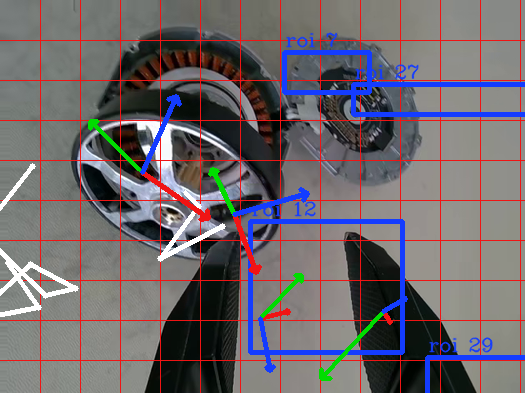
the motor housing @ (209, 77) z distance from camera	5.9 in
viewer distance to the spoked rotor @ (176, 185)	4.5 in
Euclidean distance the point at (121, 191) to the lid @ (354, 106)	5.3 in
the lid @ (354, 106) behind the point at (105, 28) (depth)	1.4 in
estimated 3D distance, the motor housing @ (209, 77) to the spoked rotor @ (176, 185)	2.4 in
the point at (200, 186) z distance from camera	4.9 in
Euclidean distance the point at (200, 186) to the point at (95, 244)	2.5 in
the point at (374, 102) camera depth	7.6 in
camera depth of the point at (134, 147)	4.9 in
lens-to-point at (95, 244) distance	5.8 in
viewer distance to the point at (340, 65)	7.3 in
